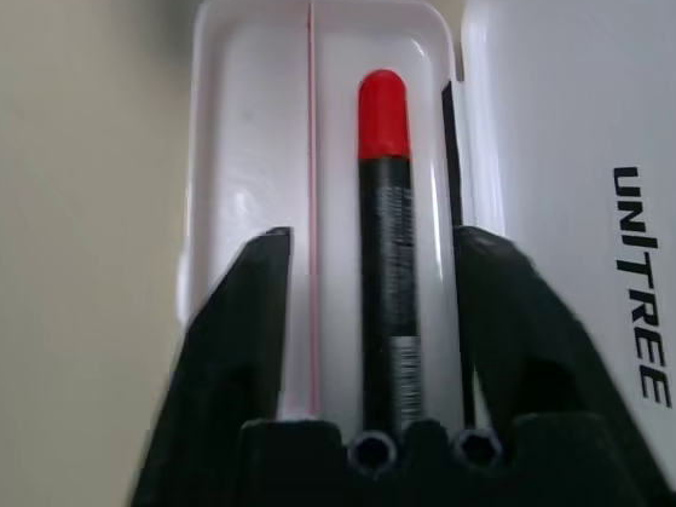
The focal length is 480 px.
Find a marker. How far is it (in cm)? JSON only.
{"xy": [390, 324], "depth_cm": 14.0}
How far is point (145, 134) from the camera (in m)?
0.158
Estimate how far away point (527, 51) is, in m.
0.143
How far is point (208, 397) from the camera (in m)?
0.073
